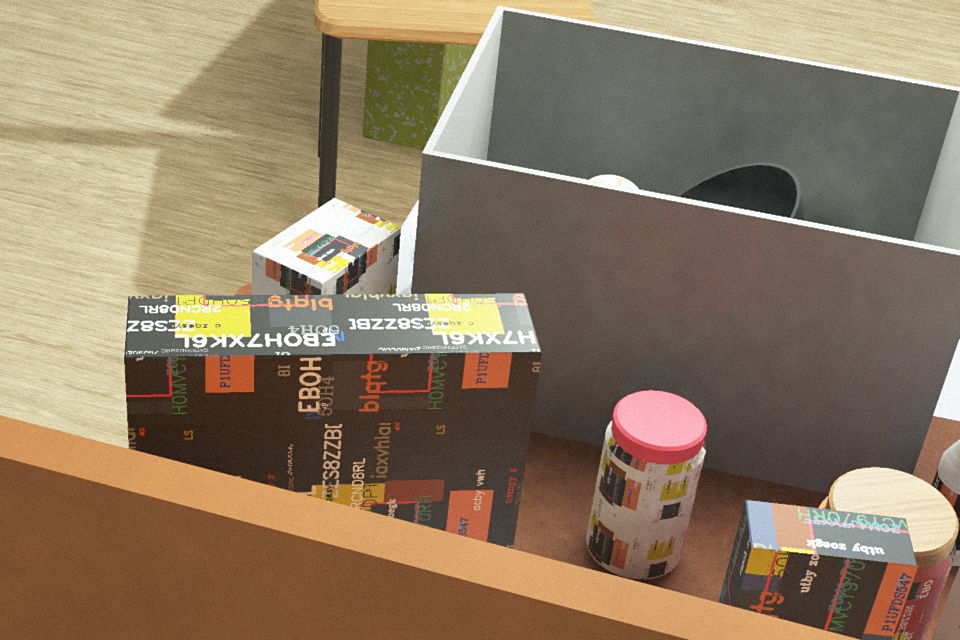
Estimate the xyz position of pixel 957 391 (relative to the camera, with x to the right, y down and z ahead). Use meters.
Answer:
(0.392, 0.059, 1.240)

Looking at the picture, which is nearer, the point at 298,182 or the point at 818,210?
the point at 818,210

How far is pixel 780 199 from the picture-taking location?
115.9 centimetres

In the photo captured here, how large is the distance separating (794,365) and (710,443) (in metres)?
0.10

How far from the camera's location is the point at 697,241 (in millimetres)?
1024

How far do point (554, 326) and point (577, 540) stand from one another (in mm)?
153

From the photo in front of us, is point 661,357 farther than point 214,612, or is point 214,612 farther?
point 661,357

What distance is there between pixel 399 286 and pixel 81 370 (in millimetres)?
1121

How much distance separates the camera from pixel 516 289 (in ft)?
3.53

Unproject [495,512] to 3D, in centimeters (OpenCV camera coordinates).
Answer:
(0.8, 10.3, 80.5)

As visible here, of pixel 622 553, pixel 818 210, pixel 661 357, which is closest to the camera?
pixel 622 553

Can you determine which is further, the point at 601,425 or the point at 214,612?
the point at 601,425

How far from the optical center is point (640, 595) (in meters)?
0.51

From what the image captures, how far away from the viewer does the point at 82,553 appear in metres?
0.55

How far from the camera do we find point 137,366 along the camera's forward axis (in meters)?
0.71

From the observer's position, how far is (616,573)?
1.02 meters

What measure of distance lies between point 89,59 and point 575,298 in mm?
2253

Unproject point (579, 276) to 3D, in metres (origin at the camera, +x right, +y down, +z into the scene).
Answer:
(0.070, -0.030, 1.060)

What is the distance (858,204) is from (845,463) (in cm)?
26.5

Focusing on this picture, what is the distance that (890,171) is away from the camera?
1.24m

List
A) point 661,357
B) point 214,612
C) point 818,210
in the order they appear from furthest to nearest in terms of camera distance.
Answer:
point 818,210 > point 661,357 > point 214,612

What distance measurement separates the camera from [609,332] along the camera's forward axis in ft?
3.54

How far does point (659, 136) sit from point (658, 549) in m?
0.41
